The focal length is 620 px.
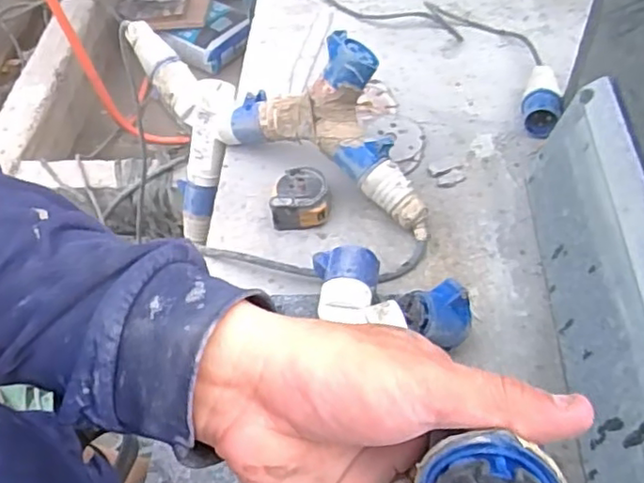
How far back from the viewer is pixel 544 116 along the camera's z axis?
76.2 centimetres

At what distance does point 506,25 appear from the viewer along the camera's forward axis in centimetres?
95.5

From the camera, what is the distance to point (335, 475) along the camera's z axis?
9.44 inches

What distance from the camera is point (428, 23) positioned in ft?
3.150

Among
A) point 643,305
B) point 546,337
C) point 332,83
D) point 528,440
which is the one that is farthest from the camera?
point 332,83

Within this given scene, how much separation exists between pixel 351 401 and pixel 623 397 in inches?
14.67

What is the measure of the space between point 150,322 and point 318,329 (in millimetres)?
65

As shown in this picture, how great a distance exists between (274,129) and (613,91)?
37.3 centimetres

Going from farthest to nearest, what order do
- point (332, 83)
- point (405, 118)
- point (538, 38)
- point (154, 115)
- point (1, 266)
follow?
point (154, 115) > point (538, 38) > point (405, 118) > point (332, 83) > point (1, 266)

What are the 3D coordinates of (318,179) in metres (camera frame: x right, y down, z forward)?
(-0.004, -0.072, 0.721)

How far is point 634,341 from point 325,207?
0.346 meters

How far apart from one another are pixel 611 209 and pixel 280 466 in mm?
442

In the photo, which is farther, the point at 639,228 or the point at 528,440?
the point at 639,228

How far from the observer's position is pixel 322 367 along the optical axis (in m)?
0.215

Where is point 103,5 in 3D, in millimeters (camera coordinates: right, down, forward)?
(-704, -763, 2009)

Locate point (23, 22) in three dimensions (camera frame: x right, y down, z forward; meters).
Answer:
(-0.989, -0.728, 2.064)

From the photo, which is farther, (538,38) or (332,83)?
(538,38)

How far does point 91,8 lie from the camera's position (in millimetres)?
1986

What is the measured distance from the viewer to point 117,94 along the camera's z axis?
1.941 metres

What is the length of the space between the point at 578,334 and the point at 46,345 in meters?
0.472

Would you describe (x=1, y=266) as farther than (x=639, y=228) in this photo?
No

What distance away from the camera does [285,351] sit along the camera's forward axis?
8.68 inches

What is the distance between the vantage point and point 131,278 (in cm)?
24.4
